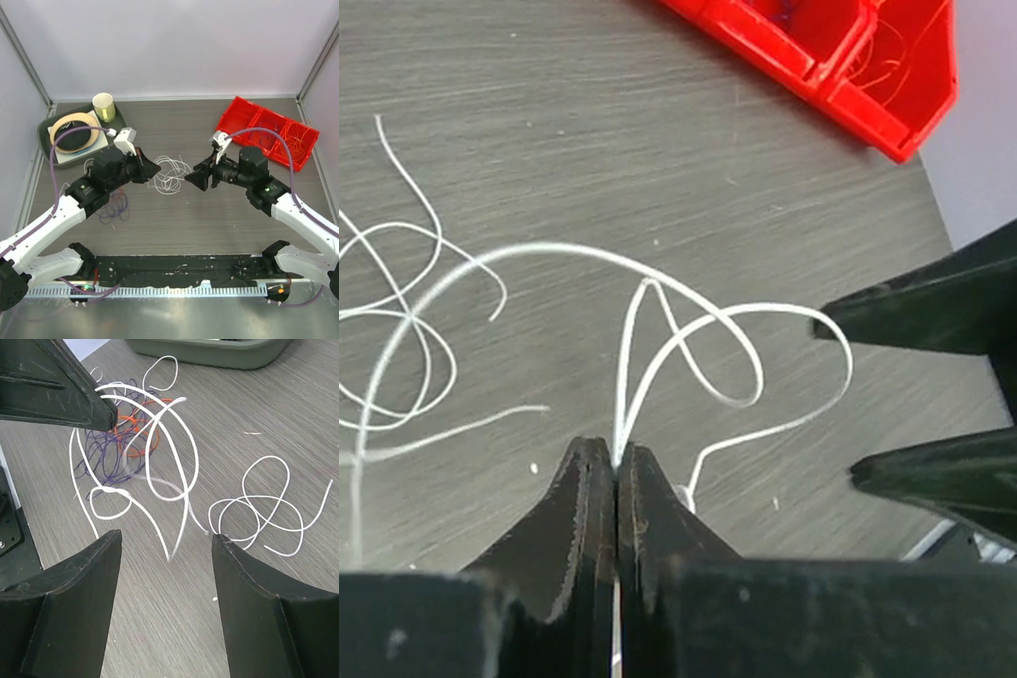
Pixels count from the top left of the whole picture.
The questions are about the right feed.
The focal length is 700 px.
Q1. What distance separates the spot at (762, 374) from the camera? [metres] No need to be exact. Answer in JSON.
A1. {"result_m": 0.50}

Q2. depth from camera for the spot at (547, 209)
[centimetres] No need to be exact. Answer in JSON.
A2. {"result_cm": 41}

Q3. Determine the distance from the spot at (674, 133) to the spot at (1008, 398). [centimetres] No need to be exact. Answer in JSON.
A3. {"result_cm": 32}

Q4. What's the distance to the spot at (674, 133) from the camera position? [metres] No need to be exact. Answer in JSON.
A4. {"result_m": 0.50}

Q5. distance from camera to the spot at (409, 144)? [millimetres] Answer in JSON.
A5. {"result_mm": 365}

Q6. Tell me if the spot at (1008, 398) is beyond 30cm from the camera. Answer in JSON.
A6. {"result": false}

